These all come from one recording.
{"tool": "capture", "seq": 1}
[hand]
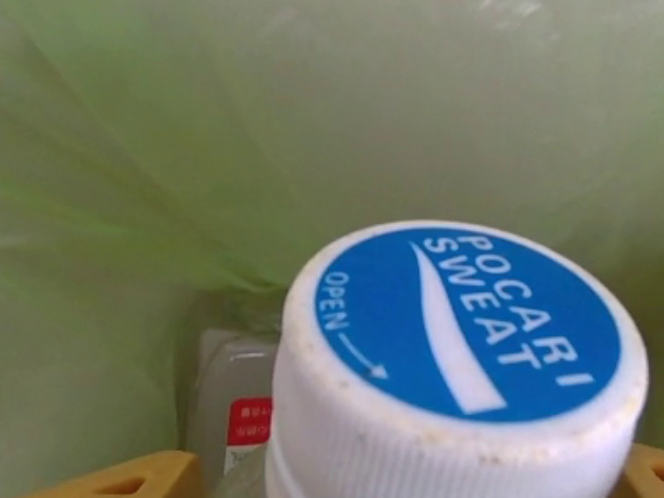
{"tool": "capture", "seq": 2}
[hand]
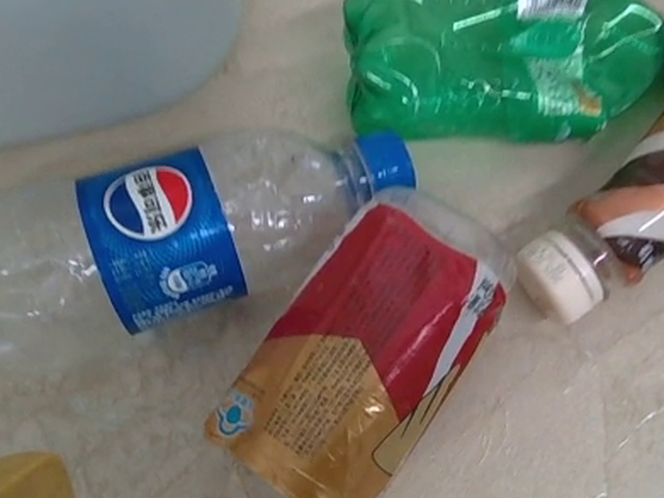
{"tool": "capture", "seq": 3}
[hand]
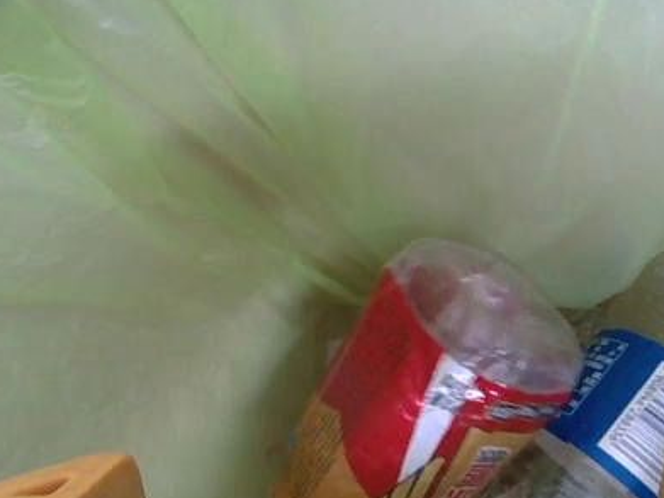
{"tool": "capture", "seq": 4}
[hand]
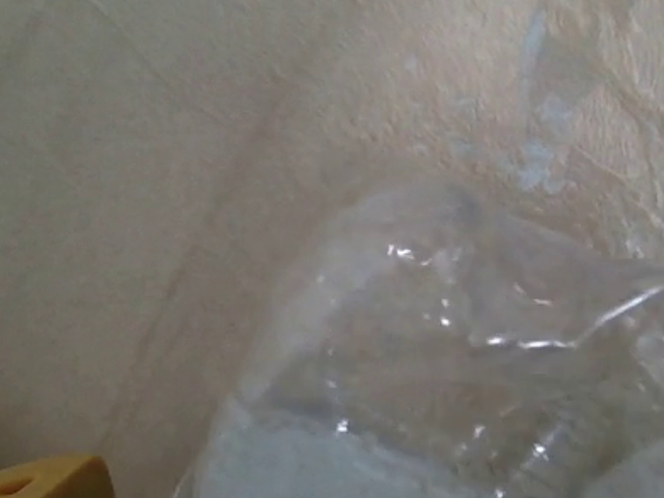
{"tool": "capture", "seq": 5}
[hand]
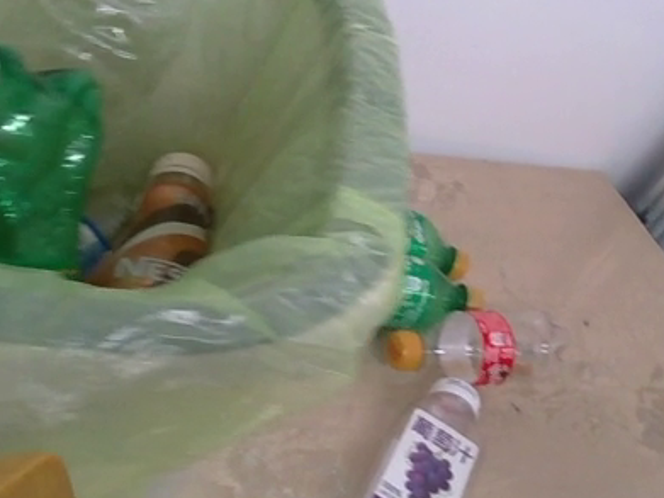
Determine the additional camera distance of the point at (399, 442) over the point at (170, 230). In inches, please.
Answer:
5.5 inches
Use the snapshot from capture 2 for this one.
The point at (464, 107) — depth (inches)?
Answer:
9.8 inches
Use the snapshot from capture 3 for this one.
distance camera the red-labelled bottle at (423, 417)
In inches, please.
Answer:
6.8 inches
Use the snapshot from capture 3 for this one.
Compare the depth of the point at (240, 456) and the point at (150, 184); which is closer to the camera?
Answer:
the point at (150, 184)
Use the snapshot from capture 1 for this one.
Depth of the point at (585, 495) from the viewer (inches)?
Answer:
2.4 inches
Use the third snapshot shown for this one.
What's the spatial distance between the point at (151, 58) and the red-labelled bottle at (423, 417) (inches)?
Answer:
4.3 inches
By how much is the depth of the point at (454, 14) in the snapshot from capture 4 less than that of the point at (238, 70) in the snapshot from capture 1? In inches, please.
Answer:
1.2 inches
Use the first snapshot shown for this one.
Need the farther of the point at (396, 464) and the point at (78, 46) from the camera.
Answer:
the point at (78, 46)
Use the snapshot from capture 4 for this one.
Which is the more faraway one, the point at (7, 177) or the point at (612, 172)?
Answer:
the point at (7, 177)
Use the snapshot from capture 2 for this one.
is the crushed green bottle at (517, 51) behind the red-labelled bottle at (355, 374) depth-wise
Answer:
yep
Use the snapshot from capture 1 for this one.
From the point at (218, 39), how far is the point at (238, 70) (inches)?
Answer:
0.3 inches
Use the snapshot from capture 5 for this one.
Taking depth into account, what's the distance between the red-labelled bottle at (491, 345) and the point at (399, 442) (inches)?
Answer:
4.6 inches
